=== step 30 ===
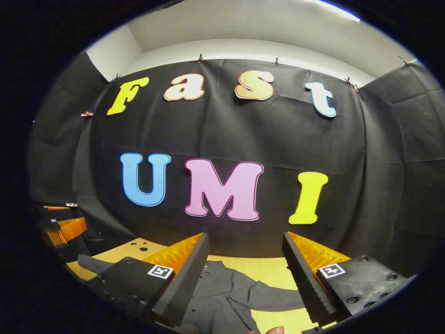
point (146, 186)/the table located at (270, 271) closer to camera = table located at (270, 271)
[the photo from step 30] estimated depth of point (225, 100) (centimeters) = 76.8
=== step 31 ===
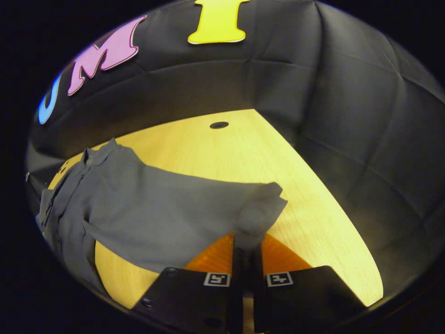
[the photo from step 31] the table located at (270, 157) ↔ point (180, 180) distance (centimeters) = 15.6
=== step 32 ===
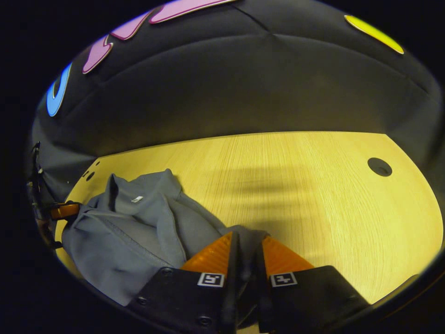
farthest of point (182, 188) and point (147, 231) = point (182, 188)
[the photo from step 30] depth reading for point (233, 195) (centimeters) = 69.5
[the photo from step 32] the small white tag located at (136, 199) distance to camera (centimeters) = 23.7
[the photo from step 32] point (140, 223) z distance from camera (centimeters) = 18.9
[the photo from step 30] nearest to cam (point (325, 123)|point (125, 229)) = point (325, 123)
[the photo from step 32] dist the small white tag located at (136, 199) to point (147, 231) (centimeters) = 9.1
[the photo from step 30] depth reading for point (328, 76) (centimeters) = 68.2
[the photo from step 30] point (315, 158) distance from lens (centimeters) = 65.6
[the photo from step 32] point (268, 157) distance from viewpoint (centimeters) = 25.0
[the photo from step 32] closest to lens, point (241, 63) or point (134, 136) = point (241, 63)
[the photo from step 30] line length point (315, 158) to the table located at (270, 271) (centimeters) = 71.3
